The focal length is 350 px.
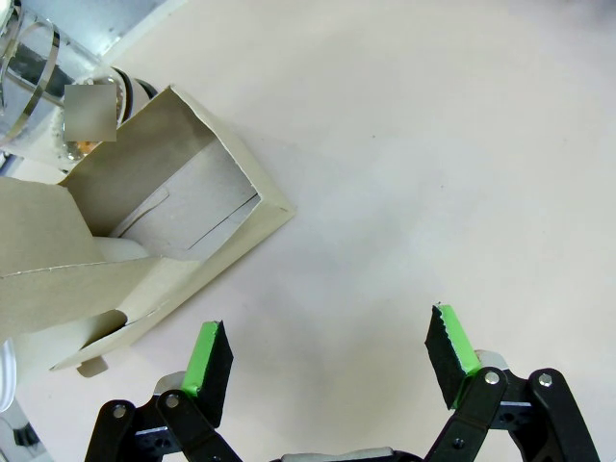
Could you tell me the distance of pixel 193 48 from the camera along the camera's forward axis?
265 millimetres

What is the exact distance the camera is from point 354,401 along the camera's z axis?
0.23 metres

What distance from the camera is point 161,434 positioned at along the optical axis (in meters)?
0.08

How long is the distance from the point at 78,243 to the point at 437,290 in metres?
0.22

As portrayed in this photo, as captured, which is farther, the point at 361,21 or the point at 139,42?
the point at 139,42

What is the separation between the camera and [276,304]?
0.794ft

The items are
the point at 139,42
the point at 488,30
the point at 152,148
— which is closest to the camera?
the point at 152,148

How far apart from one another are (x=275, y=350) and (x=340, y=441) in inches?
3.38

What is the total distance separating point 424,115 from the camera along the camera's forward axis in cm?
23.4

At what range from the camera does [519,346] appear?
215mm

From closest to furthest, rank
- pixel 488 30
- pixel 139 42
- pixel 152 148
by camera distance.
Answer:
pixel 152 148 < pixel 488 30 < pixel 139 42

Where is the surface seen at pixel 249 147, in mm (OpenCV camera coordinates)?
(-43, -66, 251)

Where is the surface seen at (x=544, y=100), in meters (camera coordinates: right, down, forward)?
(0.190, -0.109, 0.220)

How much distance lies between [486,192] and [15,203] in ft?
0.92

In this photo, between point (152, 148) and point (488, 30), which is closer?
point (152, 148)

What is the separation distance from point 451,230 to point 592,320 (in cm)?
14.7

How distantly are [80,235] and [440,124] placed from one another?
0.784 ft

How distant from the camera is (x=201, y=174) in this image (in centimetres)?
25.5

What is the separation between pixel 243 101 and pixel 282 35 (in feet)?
0.22

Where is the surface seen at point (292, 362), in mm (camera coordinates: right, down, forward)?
(-11, 90, 238)

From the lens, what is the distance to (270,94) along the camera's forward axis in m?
0.25

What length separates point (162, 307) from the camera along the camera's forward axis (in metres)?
0.21

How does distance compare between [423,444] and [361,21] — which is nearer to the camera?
[423,444]
